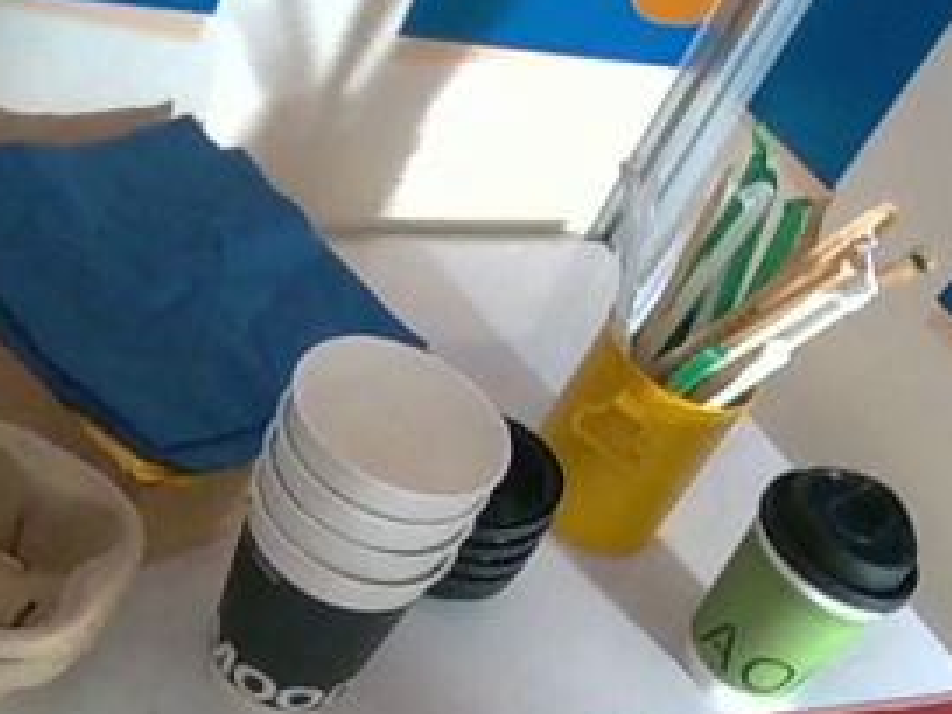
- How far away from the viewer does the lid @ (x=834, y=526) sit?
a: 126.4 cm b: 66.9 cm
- b
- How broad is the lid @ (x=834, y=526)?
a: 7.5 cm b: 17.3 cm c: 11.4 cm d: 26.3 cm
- a
